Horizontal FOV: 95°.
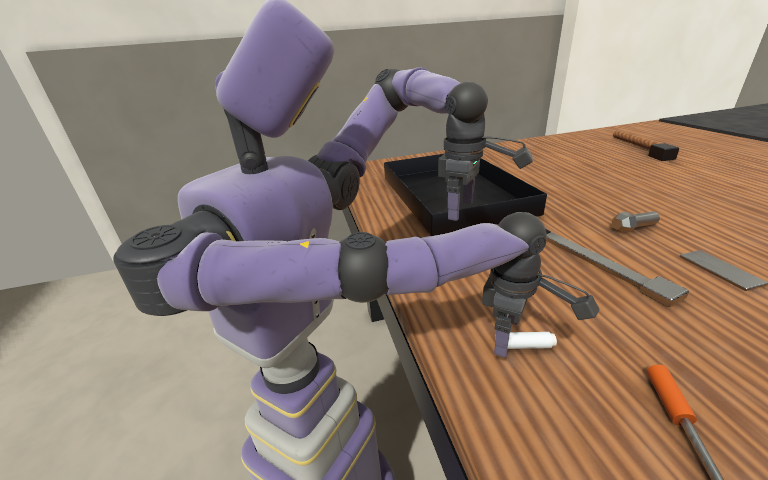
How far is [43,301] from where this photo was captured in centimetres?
231.3

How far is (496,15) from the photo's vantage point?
1.944m

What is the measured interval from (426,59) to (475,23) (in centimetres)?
32.2

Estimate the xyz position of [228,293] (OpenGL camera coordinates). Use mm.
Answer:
(-176, -60, -397)

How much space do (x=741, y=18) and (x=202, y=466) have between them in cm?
366.0

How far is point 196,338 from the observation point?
6.278 feet

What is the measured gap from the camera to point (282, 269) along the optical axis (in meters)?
0.391

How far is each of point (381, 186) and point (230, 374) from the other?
1165 millimetres

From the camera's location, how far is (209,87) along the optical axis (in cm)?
173.4

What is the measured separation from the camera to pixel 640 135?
172.6cm

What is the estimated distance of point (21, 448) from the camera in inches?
56.19

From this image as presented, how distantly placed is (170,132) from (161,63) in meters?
0.315

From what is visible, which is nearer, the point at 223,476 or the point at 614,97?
the point at 223,476

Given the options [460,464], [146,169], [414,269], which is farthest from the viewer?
[146,169]

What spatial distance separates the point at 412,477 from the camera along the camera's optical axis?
4.049 ft

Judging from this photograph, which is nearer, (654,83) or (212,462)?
(212,462)

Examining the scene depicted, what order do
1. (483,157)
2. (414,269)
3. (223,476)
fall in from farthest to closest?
(483,157) > (223,476) > (414,269)

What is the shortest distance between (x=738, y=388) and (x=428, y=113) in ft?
6.046

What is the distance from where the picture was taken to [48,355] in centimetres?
187.7

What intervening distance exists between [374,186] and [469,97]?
0.848m

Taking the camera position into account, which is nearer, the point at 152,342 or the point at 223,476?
the point at 223,476

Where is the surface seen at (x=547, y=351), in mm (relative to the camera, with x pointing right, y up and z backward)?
(284, -194, -611)

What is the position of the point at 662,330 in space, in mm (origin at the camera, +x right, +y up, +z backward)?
(503, -163, -634)
